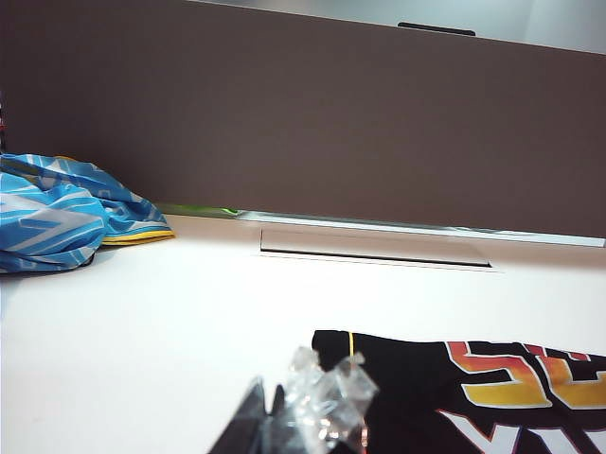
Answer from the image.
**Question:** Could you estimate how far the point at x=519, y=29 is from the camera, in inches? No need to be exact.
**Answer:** About 45 inches.

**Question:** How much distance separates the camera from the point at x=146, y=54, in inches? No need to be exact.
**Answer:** About 25 inches.

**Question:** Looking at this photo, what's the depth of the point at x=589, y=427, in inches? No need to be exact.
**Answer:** About 14 inches.

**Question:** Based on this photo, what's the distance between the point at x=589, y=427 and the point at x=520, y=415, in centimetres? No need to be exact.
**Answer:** About 6 centimetres.

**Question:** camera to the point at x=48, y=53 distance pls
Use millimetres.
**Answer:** About 620 millimetres.

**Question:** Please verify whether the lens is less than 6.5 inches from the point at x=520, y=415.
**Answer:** No.

